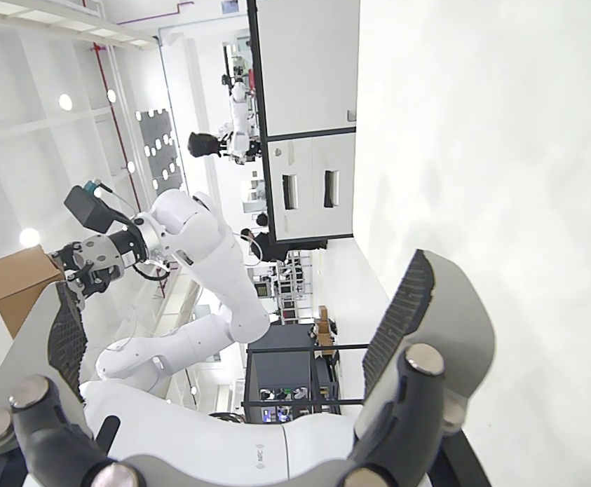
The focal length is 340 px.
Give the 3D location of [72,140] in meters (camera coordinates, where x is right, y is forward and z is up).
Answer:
(-3.643, 5.076, 1.679)

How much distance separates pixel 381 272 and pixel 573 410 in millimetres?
442

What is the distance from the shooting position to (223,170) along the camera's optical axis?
6675 millimetres

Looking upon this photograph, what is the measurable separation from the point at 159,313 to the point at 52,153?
11.979ft

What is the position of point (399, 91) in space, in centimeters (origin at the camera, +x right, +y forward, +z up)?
(15.0, 53.2, 22.5)

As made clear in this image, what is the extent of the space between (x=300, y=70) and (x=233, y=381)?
6.461 metres

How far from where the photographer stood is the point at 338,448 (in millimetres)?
466

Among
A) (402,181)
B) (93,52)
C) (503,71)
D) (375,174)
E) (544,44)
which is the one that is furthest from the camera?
(93,52)

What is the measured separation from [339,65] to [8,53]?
17.497ft

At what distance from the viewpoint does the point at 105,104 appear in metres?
6.173

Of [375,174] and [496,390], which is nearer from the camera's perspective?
[496,390]

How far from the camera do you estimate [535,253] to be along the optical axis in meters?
0.277

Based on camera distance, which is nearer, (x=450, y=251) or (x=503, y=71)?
(x=503, y=71)

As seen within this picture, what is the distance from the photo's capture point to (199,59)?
6346mm

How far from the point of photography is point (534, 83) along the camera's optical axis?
0.265 m

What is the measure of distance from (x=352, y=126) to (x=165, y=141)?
6.818 m

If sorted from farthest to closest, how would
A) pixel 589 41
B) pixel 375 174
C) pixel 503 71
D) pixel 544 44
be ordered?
pixel 375 174 → pixel 503 71 → pixel 544 44 → pixel 589 41

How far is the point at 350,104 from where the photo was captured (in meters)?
0.986

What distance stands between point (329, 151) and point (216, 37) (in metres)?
6.444

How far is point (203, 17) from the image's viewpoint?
19.723 ft

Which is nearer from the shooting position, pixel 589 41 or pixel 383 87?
pixel 589 41

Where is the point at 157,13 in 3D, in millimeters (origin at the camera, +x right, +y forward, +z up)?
(-2512, 5915, 4165)

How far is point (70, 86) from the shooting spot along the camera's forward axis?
16.890 ft
